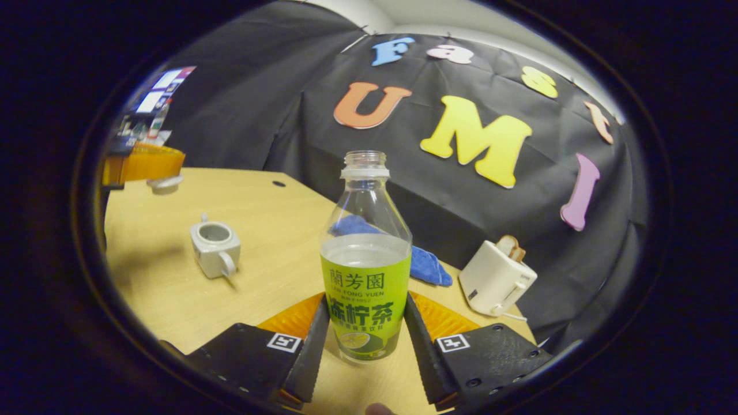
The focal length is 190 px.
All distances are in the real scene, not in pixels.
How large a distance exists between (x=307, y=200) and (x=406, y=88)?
0.698 meters

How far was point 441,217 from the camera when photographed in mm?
578

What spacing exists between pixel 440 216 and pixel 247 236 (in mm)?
552

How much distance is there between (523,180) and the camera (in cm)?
45.6

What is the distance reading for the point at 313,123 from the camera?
79.8 centimetres

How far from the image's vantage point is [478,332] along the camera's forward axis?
0.062m

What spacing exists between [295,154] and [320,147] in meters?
0.166

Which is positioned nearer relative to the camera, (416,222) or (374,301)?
(374,301)

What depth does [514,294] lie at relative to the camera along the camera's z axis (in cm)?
29.0

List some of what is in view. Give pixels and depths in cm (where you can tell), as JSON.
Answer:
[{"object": "small white ceramic lid", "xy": [164, 183]}, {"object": "small white ceramic teapot", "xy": [214, 249]}, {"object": "green label", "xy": [366, 300], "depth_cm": 9.8}, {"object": "pale wooden table", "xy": [173, 300]}]

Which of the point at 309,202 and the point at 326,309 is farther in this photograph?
the point at 309,202

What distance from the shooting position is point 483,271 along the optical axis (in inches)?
15.58

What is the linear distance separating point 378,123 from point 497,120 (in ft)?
1.579

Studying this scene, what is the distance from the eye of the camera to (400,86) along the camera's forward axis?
64.0cm

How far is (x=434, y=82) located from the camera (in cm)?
57.7

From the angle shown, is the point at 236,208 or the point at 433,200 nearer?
the point at 236,208

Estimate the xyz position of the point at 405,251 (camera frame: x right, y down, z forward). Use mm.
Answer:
(20, 27, 107)

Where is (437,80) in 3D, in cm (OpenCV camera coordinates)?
(29.3, -65.6, 57.0)
